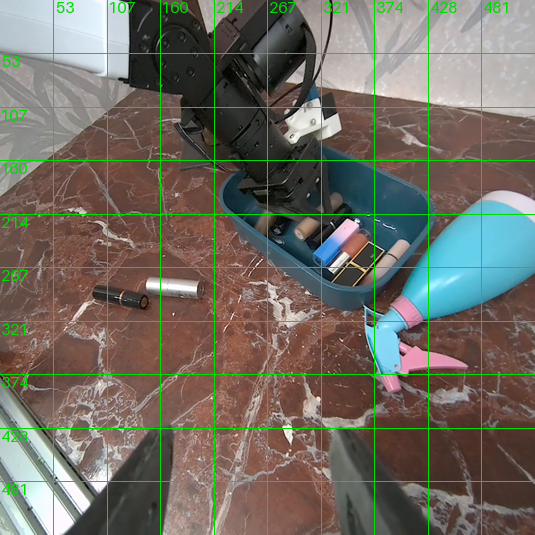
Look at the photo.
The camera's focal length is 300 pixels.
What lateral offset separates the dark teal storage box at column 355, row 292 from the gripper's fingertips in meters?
right by 0.102
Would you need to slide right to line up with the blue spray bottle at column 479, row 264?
yes
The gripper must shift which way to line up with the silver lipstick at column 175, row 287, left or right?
left
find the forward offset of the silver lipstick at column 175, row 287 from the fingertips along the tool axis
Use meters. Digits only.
0.280
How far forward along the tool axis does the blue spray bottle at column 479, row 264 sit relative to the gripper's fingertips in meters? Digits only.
0.193
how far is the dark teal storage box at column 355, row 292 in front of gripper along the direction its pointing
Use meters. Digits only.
0.192
